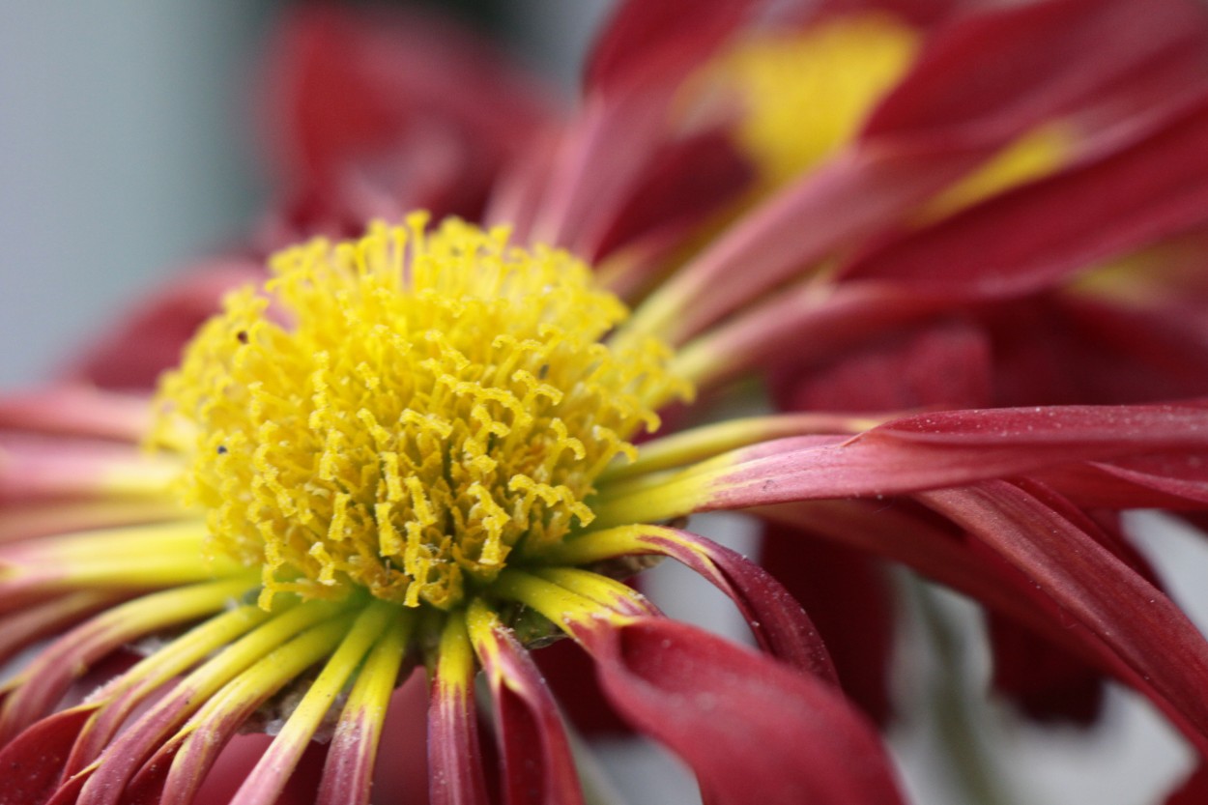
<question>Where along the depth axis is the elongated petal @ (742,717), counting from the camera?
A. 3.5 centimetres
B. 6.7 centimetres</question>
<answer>B</answer>
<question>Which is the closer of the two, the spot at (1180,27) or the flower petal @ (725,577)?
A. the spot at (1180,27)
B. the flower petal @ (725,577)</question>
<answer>B</answer>
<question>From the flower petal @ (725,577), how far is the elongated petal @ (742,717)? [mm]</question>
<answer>10 millimetres</answer>
